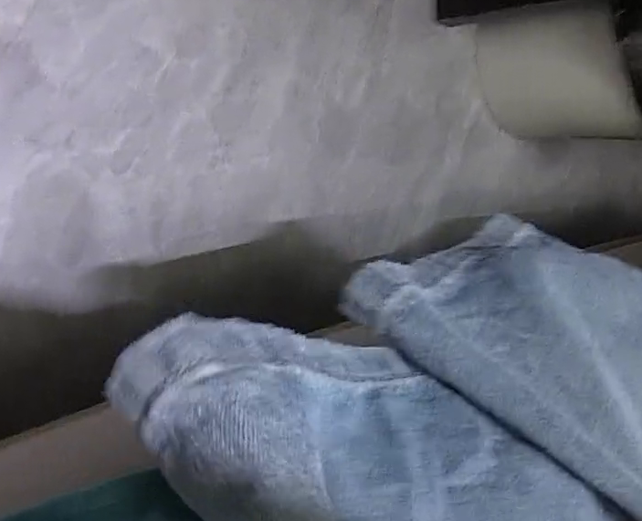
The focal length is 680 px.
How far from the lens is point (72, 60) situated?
1.648ft

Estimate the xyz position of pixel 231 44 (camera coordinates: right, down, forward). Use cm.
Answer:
(-8.2, -20.0, 59.6)

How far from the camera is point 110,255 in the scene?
0.53 metres

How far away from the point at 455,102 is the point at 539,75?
0.349ft

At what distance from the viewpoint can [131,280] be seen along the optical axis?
54.3 cm

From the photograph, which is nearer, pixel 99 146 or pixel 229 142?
pixel 99 146

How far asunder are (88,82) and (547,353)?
422 mm

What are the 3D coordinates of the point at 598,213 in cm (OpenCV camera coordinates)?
(44.6, -9.1, 104.6)

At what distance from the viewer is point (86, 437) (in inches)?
9.96

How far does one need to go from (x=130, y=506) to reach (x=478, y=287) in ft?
0.55

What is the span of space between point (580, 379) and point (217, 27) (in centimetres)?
47.0

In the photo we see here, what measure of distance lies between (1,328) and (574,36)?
0.64 metres

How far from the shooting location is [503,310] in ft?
0.87

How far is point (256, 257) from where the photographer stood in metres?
0.62

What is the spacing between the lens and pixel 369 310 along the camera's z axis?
0.821 ft

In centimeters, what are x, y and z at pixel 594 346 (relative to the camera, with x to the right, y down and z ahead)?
(11.4, 3.3, 26.8)

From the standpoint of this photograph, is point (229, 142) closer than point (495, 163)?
Yes

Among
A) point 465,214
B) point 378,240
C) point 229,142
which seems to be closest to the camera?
point 229,142

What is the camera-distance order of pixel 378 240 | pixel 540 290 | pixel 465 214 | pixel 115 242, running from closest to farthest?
pixel 540 290 < pixel 115 242 < pixel 378 240 < pixel 465 214

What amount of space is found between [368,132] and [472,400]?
51.8 centimetres

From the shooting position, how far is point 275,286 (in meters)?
0.64

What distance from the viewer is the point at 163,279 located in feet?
1.84

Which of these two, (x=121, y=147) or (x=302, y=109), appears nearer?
(x=121, y=147)
